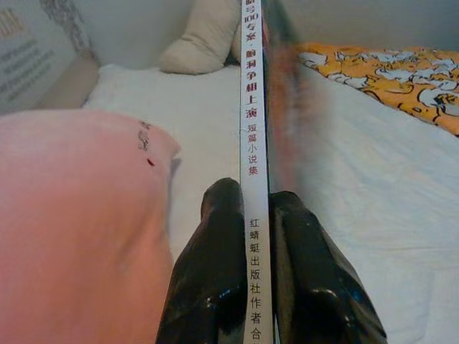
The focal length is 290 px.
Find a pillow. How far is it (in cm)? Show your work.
Pixel: (199, 53)
Endpoints: (186, 29), (230, 49)
Span in pixels = √((230 − 186)² + (49 − 29)²) = 48 px
True span ≈ 16.5 cm
Depth = focal length × true span ÷ span in pixels = 290 × 16.5 ÷ 48 = 99.7 cm
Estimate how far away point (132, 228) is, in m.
0.227
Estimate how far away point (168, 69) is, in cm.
98.2
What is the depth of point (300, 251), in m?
0.066
